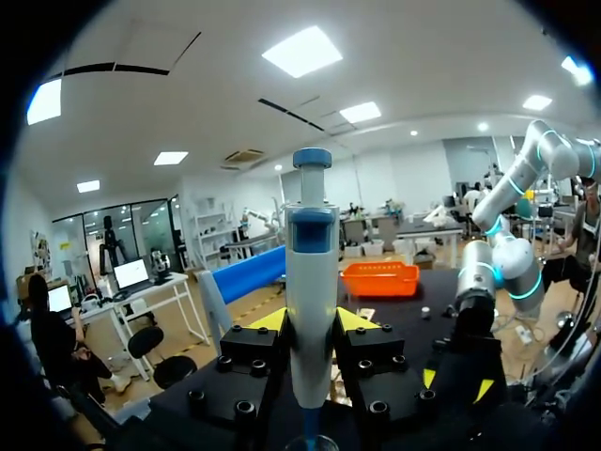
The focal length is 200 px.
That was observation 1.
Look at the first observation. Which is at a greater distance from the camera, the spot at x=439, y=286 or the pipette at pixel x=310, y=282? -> The spot at x=439, y=286, by depth.
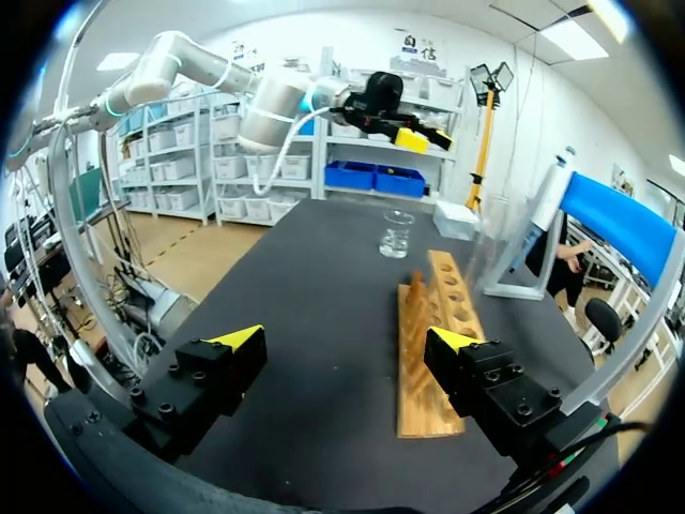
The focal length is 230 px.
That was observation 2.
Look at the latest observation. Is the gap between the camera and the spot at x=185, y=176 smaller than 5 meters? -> yes
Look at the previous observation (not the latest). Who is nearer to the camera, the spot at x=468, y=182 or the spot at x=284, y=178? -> The spot at x=468, y=182 is nearer.
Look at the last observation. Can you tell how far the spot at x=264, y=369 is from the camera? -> I'd say 0.22 meters.
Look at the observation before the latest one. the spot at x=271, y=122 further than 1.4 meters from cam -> yes
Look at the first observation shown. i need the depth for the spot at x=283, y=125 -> Its depth is about 3.00 meters.
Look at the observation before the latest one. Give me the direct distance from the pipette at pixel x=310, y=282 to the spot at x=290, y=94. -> That's roughly 2.69 meters.
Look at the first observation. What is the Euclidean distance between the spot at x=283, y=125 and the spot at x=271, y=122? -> ~0.26 meters
